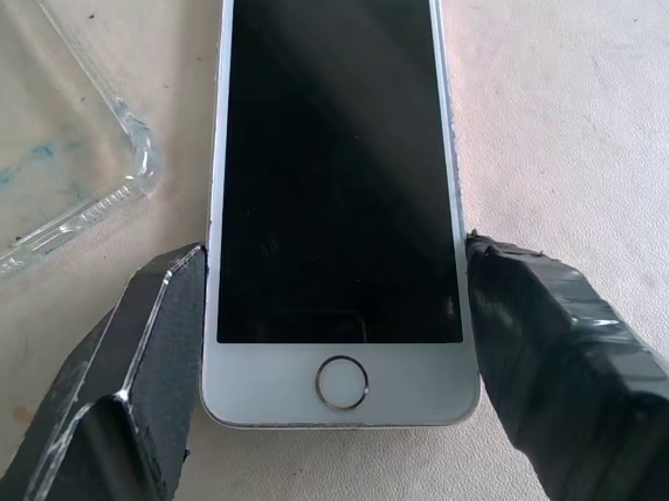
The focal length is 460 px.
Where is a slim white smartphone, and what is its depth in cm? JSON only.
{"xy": [336, 186], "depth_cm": 10.5}
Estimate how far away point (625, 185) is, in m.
0.112
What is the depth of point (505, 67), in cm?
12.2
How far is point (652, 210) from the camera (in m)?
0.110
